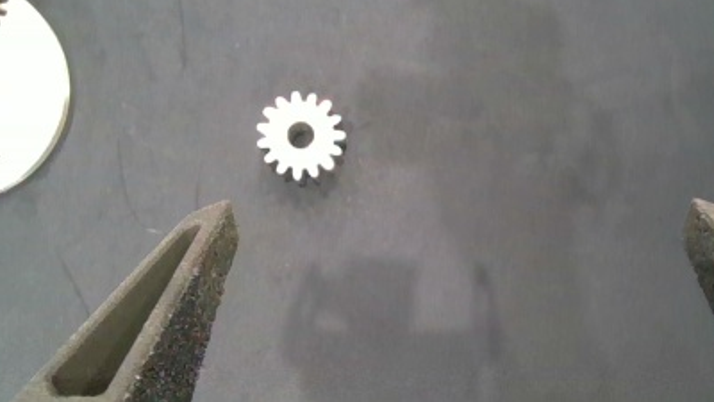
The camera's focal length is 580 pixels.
What width must the gripper clear to close on the larger gear at (300, 140)?
=> 0.05 m
Let me know the depth of the larger gear at (300, 140).
=> 0.34 m
